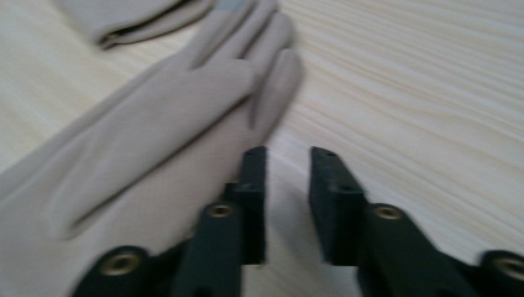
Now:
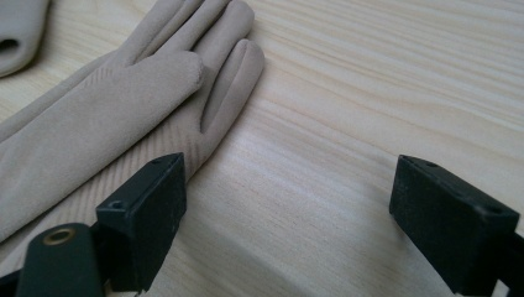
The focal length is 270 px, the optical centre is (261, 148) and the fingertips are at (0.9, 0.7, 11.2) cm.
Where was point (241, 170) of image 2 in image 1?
[278, 164]
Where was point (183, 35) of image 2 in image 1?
[235, 44]
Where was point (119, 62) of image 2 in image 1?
[182, 66]
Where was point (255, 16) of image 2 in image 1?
[294, 28]
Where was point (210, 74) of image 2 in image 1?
[259, 80]
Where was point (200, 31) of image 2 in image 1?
[249, 41]
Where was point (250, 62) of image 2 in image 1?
[291, 70]
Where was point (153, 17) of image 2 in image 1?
[208, 27]
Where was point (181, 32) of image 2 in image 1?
[233, 42]
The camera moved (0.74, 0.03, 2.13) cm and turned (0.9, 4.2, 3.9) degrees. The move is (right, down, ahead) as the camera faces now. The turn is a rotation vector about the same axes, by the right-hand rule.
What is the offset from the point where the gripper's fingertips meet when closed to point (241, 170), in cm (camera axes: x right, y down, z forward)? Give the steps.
Match in image 1: (278, 164)
Lens distortion: small
With the camera's turn undone = (278, 164) rotated by (-0.9, -4.2, -3.9) degrees = (259, 168)
Disparity in x = 259 - 241 = 18 px
Pixels from centre = 259 - 261 = -2 px
Depth = (focal length * move right - pixels from centre * move ahead) / disparity = (270 * 0.74 - (-2) * 2.13) / 18 = (199.8 - (-4.26)) / 18 = 204.06 / 18 = 11.3 cm
Right of the camera = (x - centre x) * depth / focal length = (241 - 261) * 11.3 / 270 = -0.8 cm
Down from the camera = (y - centre y) * depth / focal length = (170 - 148) * 11.3 / 270 = 0.9 cm
Offset = (right, down, depth) - fingertips = (-0.8, 0.9, 11.3) - (0.9, 0.7, 11.2) = (-1.7, 0.2, 0.1) cm
Between the fingers? yes
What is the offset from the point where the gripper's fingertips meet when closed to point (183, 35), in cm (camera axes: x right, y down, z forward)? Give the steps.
Match in image 1: (235, 44)
Lens distortion: small
With the camera's turn undone = (235, 44) rotated by (-0.9, -4.2, -3.9) degrees = (208, 50)
Disparity in x = 208 - 183 = 25 px
Pixels from centre = 208 - 261 = -53 px
Depth = (focal length * move right - pixels from centre * move ahead) / disparity = (270 * 0.74 - (-53) * 2.13) / 25 = (199.8 - (-112.89)) / 25 = 312.69 / 25 = 12.5 cm
Right of the camera = (x - centre x) * depth / focal length = (183 - 261) * 12.5 / 270 = -3.6 cm
Down from the camera = (y - centre y) * depth / focal length = (35 - 148) * 12.5 / 270 = -5.2 cm
Offset = (right, down, depth) - fingertips = (-3.6, -5.2, 12.5) - (0.9, 0.7, 11.2) = (-4.5, -5.9, 1.3) cm
Between the fingers? no
